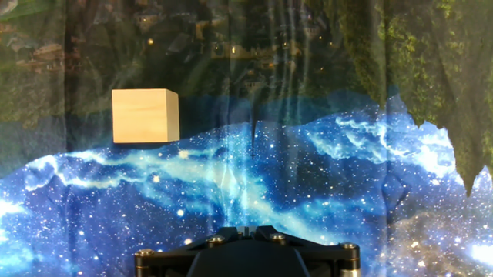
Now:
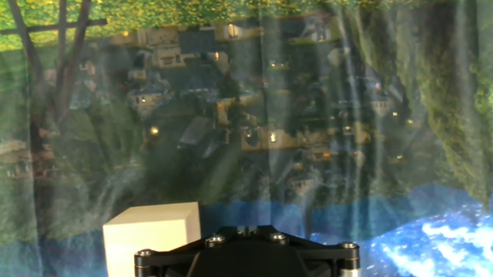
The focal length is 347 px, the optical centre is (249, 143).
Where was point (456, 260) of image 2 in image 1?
[358, 145]
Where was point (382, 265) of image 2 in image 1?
[305, 145]
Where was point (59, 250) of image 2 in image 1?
[79, 123]
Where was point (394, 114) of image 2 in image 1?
[320, 37]
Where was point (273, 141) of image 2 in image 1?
[233, 52]
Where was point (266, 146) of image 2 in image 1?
[228, 56]
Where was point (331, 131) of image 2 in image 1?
[274, 47]
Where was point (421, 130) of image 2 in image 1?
[339, 50]
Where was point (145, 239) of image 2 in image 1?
[139, 100]
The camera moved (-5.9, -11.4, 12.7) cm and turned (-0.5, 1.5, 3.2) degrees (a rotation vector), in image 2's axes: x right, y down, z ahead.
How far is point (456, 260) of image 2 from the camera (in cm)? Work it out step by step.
Match in image 1: (358, 145)
Lens distortion: small
Corrected for the turn = (358, 145) rotated by (0.5, -1.5, -3.2) degrees = (348, 136)
Shift in y = 136 - 260 = -124 px
Pixels from centre = 136 - 143 = -7 px
Depth = (focal length * move down - pixels from centre * move ahead) / shift = (347 * (-11.4) - (-7) * 12.7) / (-124) = (-3955.8 - (-88.9)) / (-124) = -3866.9 / (-124) = 31.2 cm
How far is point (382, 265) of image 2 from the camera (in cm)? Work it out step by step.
Match in image 1: (305, 145)
Lens distortion: small
Corrected for the turn = (305, 145) rotated by (0.5, -1.5, -3.2) degrees = (296, 139)
Shift in y = 139 - 265 = -126 px
Pixels from centre = 139 - 143 = -4 px
Depth = (focal length * move down - pixels from centre * move ahead) / shift = (347 * (-11.4) - (-4) * 12.7) / (-126) = (-3955.8 - (-50.8)) / (-126) = -3905 / (-126) = 31.0 cm
